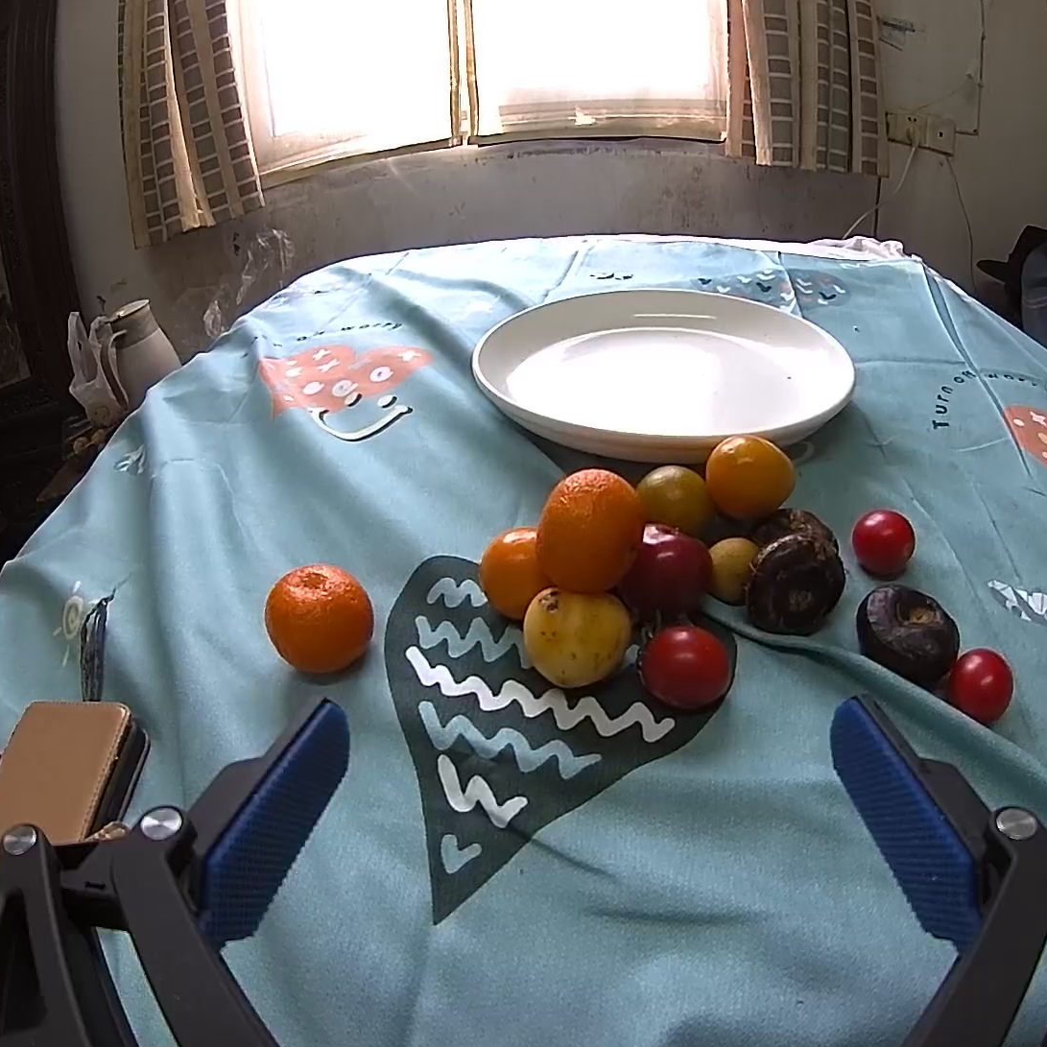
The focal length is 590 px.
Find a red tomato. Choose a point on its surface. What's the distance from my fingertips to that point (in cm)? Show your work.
Where the fingertips would meet: pixel (588, 684), depth ≈ 13.1 cm
Red tomato: pixel (687, 668), depth ≈ 20.0 cm
Forward = object depth - fingertip depth = 20.0 - 13.1 = 6.9 cm
Right of the fingertips ≈ 3.5 cm
Down from the fingertips ≈ 1.3 cm
Straight-line distance = √(forward² + right² + down²) = √(6.9² + 3.5² + 1.3²) = 7.8 cm
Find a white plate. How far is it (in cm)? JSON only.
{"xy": [624, 373], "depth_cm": 40.8}
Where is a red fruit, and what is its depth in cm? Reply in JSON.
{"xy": [879, 538], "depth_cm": 25.0}
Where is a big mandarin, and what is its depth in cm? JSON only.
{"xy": [320, 620], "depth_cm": 21.0}
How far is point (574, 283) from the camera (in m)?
0.606
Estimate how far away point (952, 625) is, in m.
0.206
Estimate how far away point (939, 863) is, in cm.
6.5
